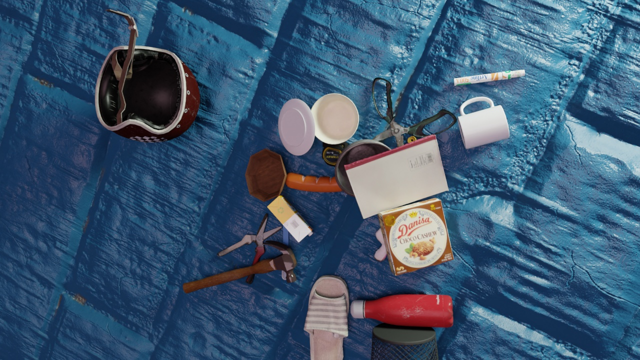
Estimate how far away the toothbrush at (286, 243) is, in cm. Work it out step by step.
Edge pixels: (286, 228), (284, 279)
Actual size across the line of sight ≈ 13.1 cm
Size in the image = √((286 − 284)² + (279 − 228)²) = 51 px
Focal length ≈ 460 px
Depth = focal length × actual size / size in the image = 460 × 13.1 / 51 = 118.2 cm
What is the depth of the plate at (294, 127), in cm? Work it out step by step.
Edge pixels: (296, 98), (296, 155)
Actual size across the line of sight ≈ 13.5 cm
Size in the image = 155 − 98 = 57 px
Depth = focal length × actual size / size in the image = 460 × 13.5 / 57 = 108.9 cm
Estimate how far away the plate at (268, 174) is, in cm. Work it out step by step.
Edge pixels: (266, 148), (266, 201)
Actual size across the line of sight ≈ 13.1 cm
Size in the image = 201 − 148 = 53 px
Depth = focal length × actual size / size in the image = 460 × 13.1 / 53 = 113.7 cm
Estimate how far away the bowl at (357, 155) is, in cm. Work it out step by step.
Edge pixels: (381, 142), (343, 191)
Actual size across the line of sight ≈ 14.3 cm
Size in the image = √((381 − 343)² + (191 − 142)²) = 62 px
Depth = focal length × actual size / size in the image = 460 × 14.3 / 62 = 106.1 cm
